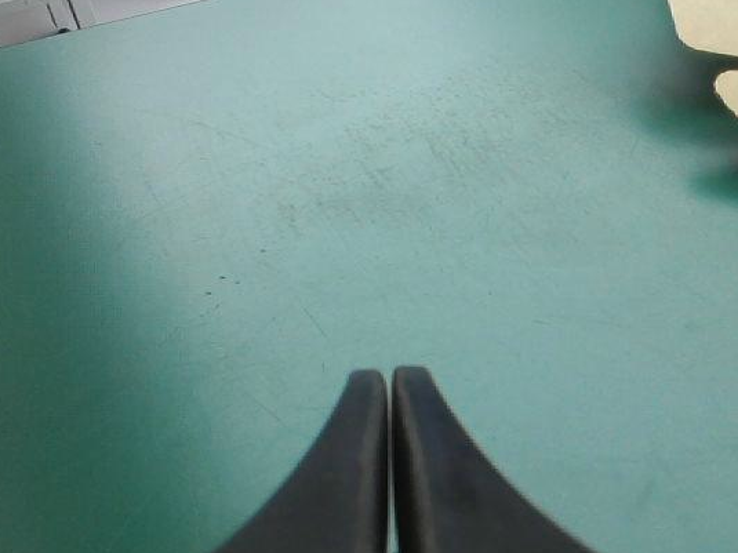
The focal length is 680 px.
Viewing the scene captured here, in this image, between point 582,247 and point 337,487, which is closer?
point 337,487

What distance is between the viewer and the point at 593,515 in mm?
282

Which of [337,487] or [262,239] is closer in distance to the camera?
[337,487]

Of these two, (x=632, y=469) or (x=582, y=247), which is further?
(x=582, y=247)

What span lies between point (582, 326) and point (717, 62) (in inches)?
12.25

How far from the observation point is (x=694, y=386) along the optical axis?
320 mm

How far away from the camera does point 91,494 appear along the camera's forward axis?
308 mm

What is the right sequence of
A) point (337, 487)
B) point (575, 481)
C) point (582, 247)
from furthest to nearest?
point (582, 247) → point (575, 481) → point (337, 487)

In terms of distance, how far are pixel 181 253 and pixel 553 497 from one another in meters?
0.254

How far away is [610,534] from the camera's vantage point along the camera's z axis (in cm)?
27.6

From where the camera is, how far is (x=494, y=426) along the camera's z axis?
1.028ft

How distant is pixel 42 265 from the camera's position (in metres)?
0.420

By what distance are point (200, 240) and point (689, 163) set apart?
318 millimetres

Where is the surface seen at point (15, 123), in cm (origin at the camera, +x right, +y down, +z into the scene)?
(-27.9, -12.2, 54.5)

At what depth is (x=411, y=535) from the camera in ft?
0.267

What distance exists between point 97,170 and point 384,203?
21.2 cm

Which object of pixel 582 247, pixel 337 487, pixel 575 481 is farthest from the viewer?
pixel 582 247

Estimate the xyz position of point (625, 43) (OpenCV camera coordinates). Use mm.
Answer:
(215, -196, 563)

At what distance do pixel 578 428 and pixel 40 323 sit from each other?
288 millimetres

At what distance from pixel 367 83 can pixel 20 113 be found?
0.282 m

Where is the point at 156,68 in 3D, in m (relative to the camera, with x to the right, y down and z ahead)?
(-0.186, -0.183, 0.597)

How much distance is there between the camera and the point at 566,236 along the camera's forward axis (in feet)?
1.313

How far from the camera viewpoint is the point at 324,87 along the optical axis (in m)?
0.550
